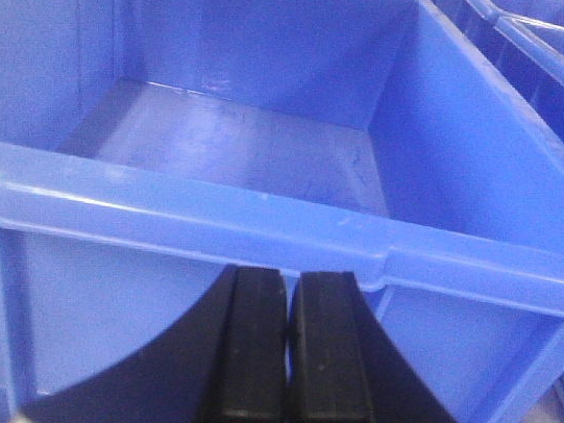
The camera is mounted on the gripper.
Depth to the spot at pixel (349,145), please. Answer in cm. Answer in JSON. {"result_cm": 59.4}
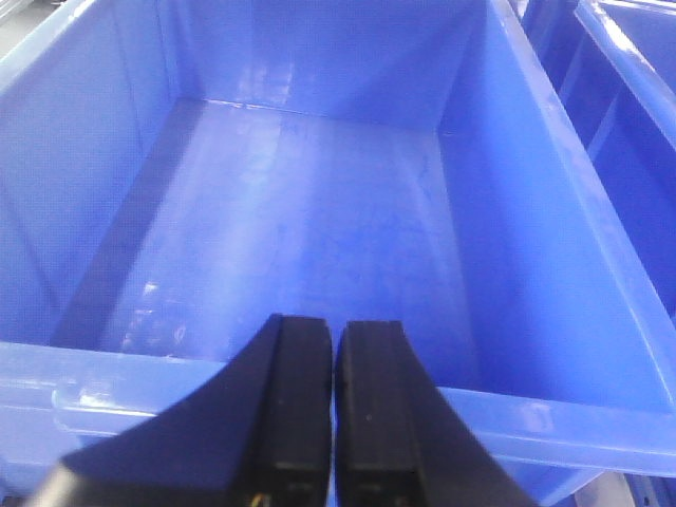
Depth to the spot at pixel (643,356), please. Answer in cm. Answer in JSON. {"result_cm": 21.9}
